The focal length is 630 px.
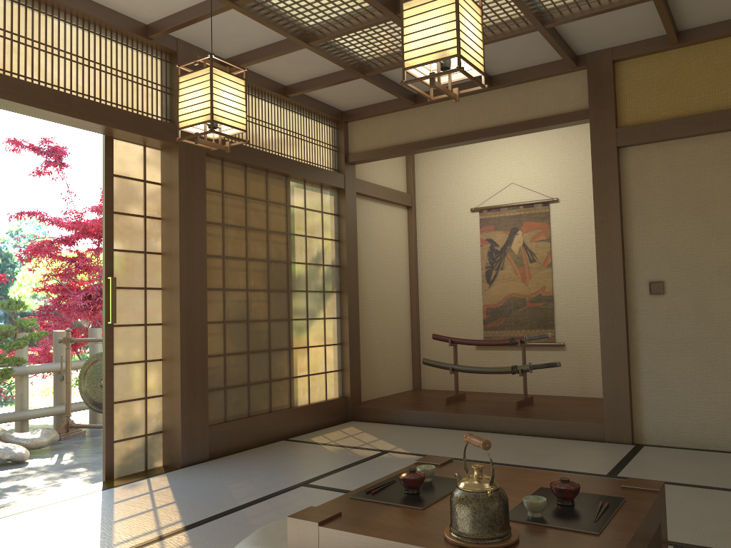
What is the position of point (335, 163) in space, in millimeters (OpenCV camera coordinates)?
(-296, -1077, 6181)

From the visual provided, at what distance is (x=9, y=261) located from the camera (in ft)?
31.2

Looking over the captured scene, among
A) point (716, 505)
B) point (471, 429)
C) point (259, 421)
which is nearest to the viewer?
point (716, 505)

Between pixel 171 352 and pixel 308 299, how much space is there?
62.3 inches

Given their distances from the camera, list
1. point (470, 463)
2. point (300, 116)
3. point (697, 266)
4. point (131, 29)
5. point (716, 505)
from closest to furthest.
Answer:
point (470, 463)
point (716, 505)
point (131, 29)
point (697, 266)
point (300, 116)

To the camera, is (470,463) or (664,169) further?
(664,169)

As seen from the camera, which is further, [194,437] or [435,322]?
[435,322]

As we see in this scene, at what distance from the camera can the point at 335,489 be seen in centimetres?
366

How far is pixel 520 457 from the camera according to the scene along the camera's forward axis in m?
4.33

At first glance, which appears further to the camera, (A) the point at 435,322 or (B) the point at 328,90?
(A) the point at 435,322

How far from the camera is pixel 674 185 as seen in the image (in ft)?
15.2

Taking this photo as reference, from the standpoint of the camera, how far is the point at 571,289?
6343 mm

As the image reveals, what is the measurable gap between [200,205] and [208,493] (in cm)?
201

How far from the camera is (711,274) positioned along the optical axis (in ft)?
14.7

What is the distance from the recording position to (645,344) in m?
4.70

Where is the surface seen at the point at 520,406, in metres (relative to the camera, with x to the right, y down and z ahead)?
(1.39, 1.19, 5.67)

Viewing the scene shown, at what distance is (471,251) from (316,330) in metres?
2.12

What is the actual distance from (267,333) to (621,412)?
281 cm

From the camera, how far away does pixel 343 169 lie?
6163 millimetres

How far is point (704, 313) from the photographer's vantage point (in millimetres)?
4496

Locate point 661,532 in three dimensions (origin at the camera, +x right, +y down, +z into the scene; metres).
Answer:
(1.06, 0.92, 2.26)

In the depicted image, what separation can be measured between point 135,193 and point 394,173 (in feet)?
11.2

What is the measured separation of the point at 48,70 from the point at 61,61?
0.38ft
